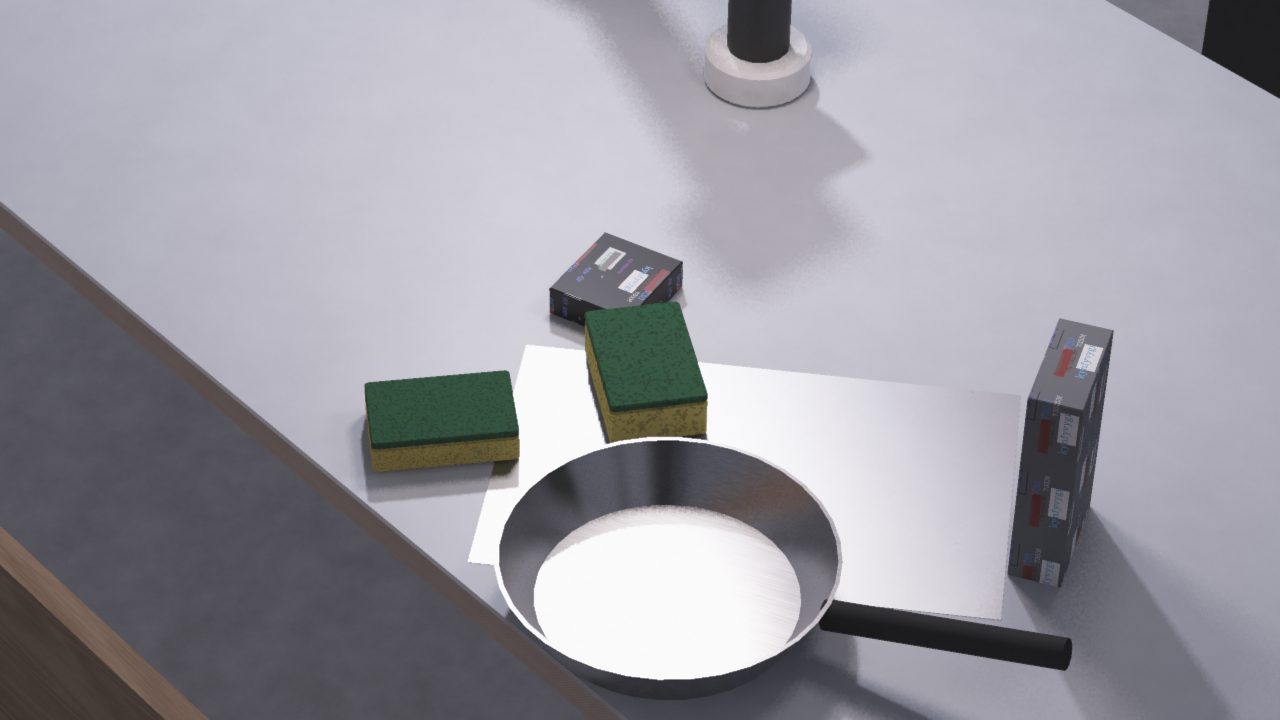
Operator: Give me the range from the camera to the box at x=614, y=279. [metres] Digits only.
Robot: 2.47
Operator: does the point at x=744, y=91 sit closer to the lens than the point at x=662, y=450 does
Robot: No
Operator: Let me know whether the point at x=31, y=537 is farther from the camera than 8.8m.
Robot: No
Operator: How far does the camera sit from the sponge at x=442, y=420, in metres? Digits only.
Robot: 2.33
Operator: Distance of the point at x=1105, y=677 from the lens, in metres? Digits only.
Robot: 2.18
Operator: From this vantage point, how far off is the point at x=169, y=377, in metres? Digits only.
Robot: 3.82
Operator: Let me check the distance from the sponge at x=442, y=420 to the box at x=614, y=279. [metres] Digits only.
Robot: 0.21
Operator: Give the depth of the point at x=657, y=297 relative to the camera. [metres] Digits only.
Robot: 2.46
